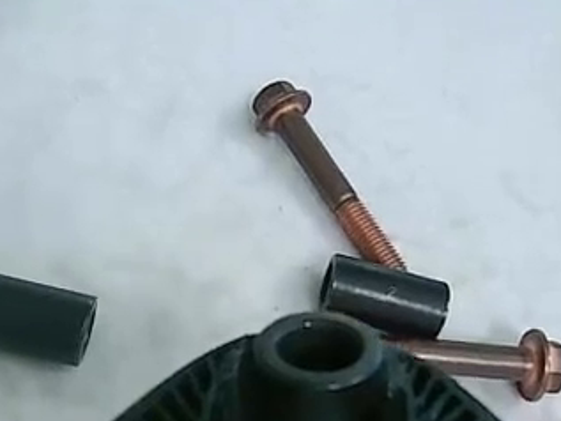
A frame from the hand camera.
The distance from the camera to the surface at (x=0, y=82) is 252 millimetres.
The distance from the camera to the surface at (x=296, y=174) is 248 millimetres.
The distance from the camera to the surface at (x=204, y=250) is 226 millimetres.
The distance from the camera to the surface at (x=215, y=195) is 238 millimetres.
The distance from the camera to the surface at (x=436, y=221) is 247 millimetres.
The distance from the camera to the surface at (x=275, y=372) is 117 millimetres.
